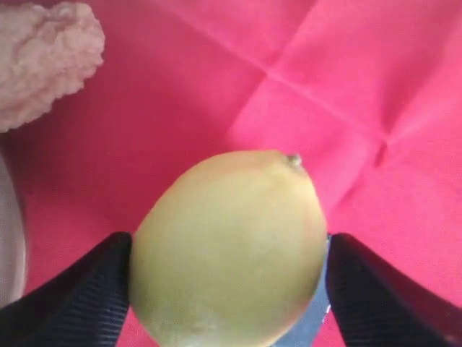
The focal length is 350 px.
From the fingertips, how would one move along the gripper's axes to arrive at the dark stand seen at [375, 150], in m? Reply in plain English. I don't see a dark stand.
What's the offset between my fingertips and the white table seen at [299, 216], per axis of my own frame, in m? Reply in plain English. This image doesn't seem to have a white table in it.
